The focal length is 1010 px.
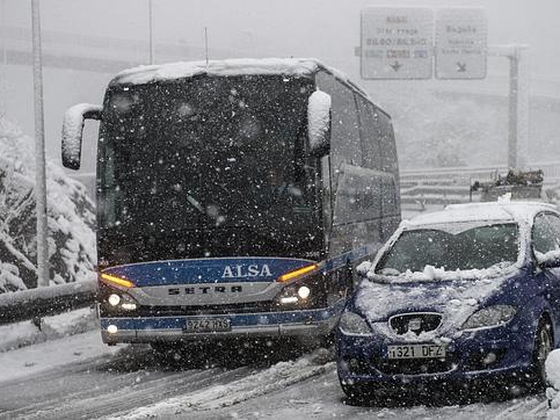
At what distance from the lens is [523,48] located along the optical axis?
31781 mm

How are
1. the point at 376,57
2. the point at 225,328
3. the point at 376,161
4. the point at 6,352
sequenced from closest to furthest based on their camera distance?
1. the point at 225,328
2. the point at 6,352
3. the point at 376,161
4. the point at 376,57

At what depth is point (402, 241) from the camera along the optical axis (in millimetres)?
9629

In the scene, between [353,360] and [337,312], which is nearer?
[353,360]

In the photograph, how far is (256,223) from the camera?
10484 millimetres

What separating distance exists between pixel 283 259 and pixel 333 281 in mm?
842

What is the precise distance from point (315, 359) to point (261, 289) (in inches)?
42.2

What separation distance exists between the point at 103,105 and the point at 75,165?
0.81 m

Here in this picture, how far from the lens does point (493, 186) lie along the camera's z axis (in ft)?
83.3

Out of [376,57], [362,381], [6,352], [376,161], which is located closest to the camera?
[362,381]

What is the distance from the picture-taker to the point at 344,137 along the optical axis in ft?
39.3

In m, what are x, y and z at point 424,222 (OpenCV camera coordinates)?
(1.41, 0.12, 9.82)

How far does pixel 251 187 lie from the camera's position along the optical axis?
34.7 feet

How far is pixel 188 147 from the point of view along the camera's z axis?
10.7 m

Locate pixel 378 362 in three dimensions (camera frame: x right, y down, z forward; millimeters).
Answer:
(783, 1212, 8017)

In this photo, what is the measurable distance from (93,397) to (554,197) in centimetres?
3229

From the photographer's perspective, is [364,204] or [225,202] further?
[364,204]

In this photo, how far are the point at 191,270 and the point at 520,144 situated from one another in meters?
24.0

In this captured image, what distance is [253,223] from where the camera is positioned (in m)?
10.5

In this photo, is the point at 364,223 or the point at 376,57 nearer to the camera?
the point at 364,223

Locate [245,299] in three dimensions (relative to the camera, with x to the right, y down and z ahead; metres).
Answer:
(-0.36, 0.92, 10.42)

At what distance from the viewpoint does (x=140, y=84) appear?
429 inches

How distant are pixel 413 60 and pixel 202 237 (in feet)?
74.1
